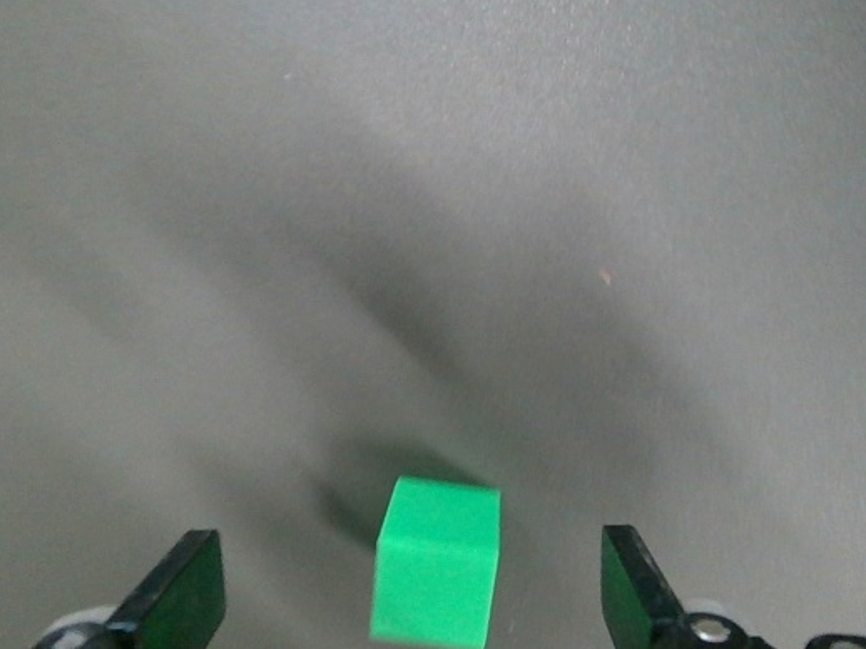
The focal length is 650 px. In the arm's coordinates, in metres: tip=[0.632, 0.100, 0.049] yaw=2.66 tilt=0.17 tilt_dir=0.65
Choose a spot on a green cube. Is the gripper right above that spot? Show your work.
Green cube: pixel (437, 551)
Where the gripper would land: (432, 488)
Gap right in the picture ≈ 0.003 m
Gap up in the picture ≈ -0.008 m
Picture right, in the arm's axes = (cos(yaw), sin(yaw)) = (cos(2.66), sin(2.66)) = (-0.886, 0.463)
Picture up, in the arm's axes = (-sin(yaw), cos(yaw)) = (-0.463, -0.886)
Move = gap right * picture right + gap up * picture up = 0.003 * (-0.886, 0.463) + (-0.008) * (-0.463, -0.886) = (0.001, 0.008) m
Target = tip + move = (0.632, 0.100) + (0.001, 0.008) = (0.633, 0.108) m
Length of the move = sqrt(0.001^2 + 0.008^2) = 0.008 m
Lined up (within 0.02 m)? 0.008 < 0.02, so yes
